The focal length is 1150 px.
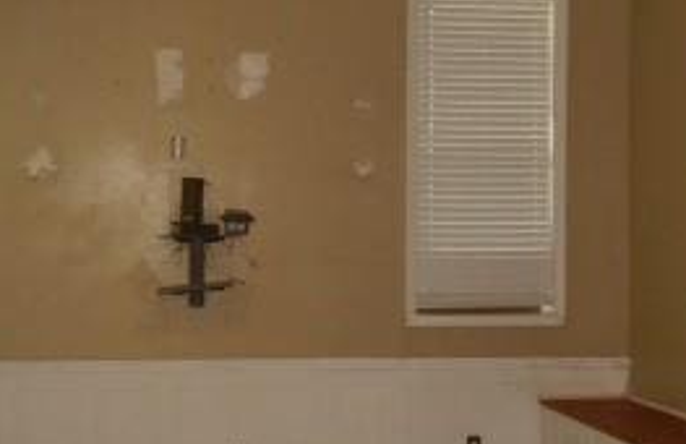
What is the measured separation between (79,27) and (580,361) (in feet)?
10.5

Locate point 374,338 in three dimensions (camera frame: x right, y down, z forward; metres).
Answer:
(0.16, 0.60, 6.18)

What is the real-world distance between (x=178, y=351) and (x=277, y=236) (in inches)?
30.9

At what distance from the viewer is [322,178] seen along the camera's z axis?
20.1ft

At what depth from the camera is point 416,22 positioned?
616 cm

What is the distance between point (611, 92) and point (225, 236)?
224 cm

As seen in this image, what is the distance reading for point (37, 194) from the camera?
5887 mm

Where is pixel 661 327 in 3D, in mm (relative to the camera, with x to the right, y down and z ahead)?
(1588, 519, 5971)

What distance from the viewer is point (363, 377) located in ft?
20.2

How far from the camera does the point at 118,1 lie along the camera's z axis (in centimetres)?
591

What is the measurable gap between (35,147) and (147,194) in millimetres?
629

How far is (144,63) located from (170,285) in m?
1.16

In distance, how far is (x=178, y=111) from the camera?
5975mm

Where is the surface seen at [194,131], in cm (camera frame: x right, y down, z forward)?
(-78, -47, 600)

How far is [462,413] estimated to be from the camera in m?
6.25

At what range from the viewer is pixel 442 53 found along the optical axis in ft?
20.4

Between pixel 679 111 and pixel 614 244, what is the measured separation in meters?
0.95

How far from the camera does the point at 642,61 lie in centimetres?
615
